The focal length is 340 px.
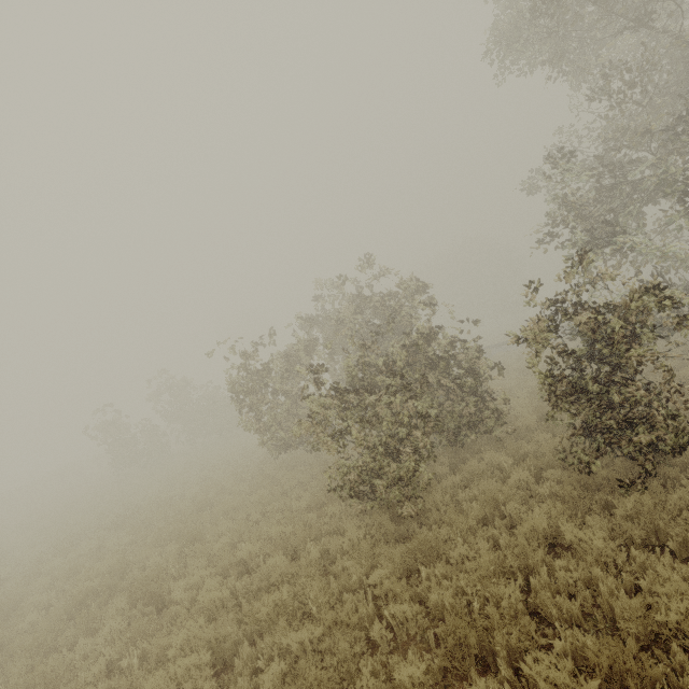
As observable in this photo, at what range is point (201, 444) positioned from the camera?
2883 cm

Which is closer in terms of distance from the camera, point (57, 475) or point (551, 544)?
point (551, 544)

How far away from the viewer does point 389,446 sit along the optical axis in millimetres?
7855

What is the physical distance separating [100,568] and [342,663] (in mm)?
8660

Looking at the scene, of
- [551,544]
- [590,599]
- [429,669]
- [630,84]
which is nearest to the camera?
[429,669]

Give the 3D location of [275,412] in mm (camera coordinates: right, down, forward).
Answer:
(-2614, 2573, 12969)

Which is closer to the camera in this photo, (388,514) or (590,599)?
(590,599)

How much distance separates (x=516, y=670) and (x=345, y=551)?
12.9ft

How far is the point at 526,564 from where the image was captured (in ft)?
17.7

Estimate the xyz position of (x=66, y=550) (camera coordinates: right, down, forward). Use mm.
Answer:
(-9782, 7247, 12109)

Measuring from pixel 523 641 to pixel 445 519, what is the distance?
2.88 meters

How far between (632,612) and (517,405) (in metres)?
9.57

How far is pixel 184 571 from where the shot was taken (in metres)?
8.55

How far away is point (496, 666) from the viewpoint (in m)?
4.19

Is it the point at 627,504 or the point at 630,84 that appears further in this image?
the point at 630,84

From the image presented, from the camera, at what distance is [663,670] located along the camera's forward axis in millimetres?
3549

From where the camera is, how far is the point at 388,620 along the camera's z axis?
5137 millimetres

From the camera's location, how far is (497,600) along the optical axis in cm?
485

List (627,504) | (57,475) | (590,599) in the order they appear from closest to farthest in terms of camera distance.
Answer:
1. (590,599)
2. (627,504)
3. (57,475)

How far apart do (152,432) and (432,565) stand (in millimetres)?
26972

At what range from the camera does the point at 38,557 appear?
487 inches
